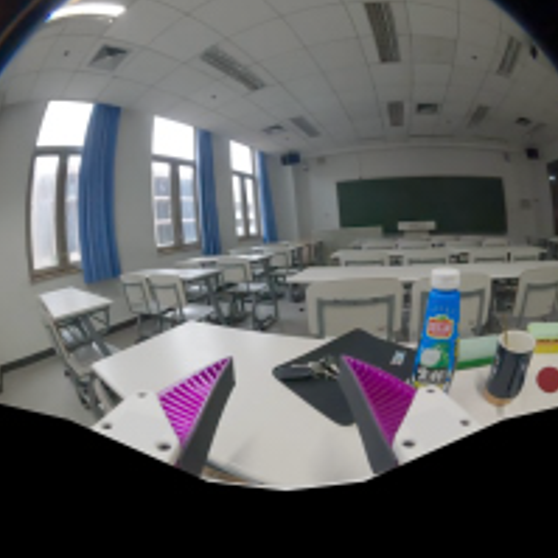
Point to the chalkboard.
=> 422,203
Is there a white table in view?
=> Yep.
